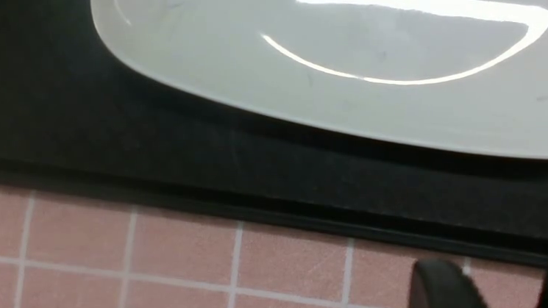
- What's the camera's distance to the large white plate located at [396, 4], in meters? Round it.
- 0.29 meters or so.
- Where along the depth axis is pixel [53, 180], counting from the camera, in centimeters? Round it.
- The depth is 29 centimeters.
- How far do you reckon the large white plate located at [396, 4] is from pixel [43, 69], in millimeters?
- 163 millimeters or so.
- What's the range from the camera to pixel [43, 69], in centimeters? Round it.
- It's 31 centimeters away.
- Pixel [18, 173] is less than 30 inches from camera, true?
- Yes
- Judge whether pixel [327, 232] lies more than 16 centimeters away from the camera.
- Yes
